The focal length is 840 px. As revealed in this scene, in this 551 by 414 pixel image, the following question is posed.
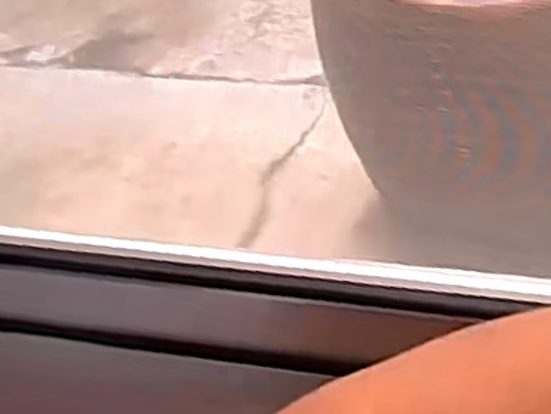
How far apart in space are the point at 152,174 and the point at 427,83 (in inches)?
28.39

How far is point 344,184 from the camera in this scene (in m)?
1.59

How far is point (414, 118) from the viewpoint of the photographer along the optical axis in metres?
1.22

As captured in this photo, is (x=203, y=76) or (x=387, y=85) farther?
(x=203, y=76)

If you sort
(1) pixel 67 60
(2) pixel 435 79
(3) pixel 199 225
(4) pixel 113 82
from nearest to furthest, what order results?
1. (2) pixel 435 79
2. (3) pixel 199 225
3. (4) pixel 113 82
4. (1) pixel 67 60

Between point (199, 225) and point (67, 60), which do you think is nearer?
point (199, 225)

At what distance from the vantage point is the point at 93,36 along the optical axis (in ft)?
6.99

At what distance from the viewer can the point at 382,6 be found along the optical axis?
44.01 inches

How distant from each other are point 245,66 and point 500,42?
0.89 meters

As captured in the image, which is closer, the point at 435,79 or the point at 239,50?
the point at 435,79

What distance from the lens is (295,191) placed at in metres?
1.63

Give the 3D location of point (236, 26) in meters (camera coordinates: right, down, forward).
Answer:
(-0.092, -0.426, 1.985)

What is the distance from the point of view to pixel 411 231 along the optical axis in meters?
1.33

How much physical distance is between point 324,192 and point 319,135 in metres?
0.15

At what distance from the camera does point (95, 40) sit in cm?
211.4

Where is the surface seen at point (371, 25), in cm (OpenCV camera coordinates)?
(13.0, -24.9, 112.9)

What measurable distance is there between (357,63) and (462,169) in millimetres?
246

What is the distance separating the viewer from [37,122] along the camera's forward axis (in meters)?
1.83

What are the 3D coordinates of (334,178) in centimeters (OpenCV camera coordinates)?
(11.3, -5.5, 161.8)

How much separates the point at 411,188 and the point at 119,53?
105.5 centimetres

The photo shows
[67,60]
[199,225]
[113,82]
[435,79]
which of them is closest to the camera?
[435,79]

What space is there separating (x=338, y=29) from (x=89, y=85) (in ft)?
2.94

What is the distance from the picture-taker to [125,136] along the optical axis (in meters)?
1.81
